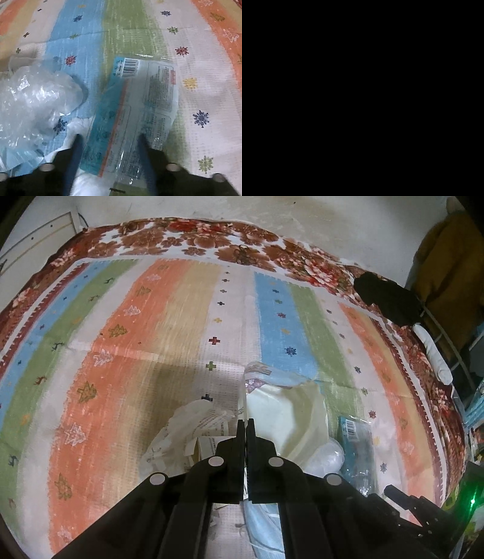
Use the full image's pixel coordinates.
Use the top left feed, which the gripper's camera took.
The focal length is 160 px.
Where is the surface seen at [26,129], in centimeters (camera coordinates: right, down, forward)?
(-10.3, 3.4, 15.0)

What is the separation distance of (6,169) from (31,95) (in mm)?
93

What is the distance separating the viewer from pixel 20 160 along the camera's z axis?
14.9 centimetres

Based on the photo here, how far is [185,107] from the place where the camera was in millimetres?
199

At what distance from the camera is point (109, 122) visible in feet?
0.644

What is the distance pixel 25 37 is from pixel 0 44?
0.099 meters

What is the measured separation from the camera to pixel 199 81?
21.5 centimetres

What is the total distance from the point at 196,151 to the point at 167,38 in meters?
0.193

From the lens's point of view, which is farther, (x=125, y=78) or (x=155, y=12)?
(x=155, y=12)

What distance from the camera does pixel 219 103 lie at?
0.195m

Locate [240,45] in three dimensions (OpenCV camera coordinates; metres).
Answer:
(0.243, -0.104, 0.241)

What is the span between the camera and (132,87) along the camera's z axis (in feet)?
0.719

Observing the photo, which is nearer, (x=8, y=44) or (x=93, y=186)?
(x=93, y=186)

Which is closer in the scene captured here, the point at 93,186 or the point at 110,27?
the point at 93,186

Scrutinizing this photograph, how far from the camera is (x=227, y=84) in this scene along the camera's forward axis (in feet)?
0.678

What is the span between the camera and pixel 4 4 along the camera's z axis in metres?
0.495

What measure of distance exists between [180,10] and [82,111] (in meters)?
0.300
